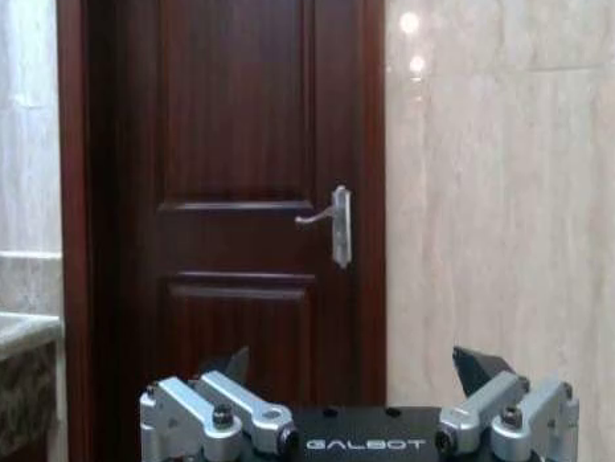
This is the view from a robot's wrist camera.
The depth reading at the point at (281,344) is 111 centimeters.
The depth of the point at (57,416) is 115 centimeters.
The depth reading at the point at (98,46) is 113 centimeters.
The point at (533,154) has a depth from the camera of 86 centimeters.
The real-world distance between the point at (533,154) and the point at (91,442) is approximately 118 centimeters.
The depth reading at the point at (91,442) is 114 centimeters.
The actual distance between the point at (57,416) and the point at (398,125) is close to 102 centimeters.
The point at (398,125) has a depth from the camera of 92 centimeters.
